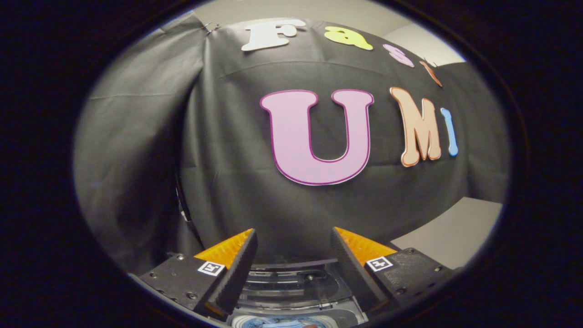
the depth at the black cloth wall at (219,150), in centimetres?
Answer:
The camera is 34.9 centimeters from the black cloth wall at (219,150).
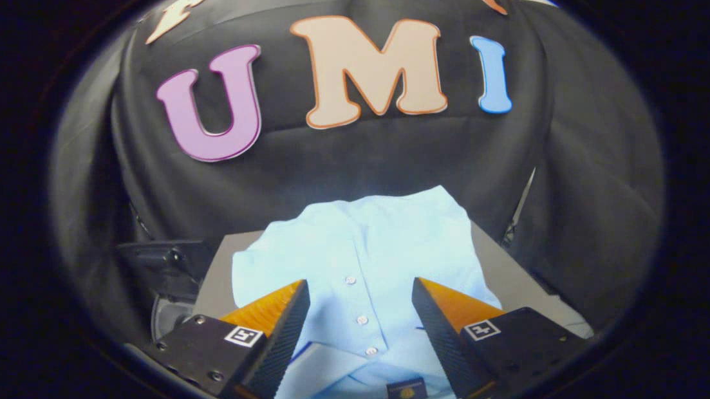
the depth at the spot at (483,132), in centimetres?
Answer:
The camera is 49.5 centimeters from the spot at (483,132).
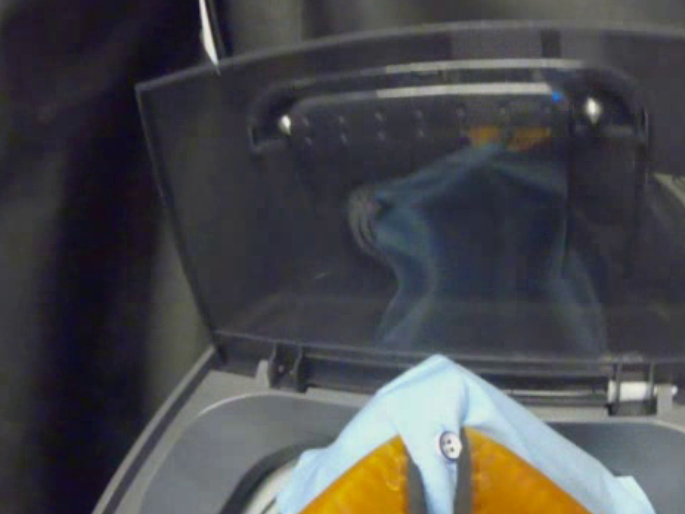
the depth at the lid at (228,191), in centimetres?
Answer:
The camera is 27.7 centimeters from the lid at (228,191).
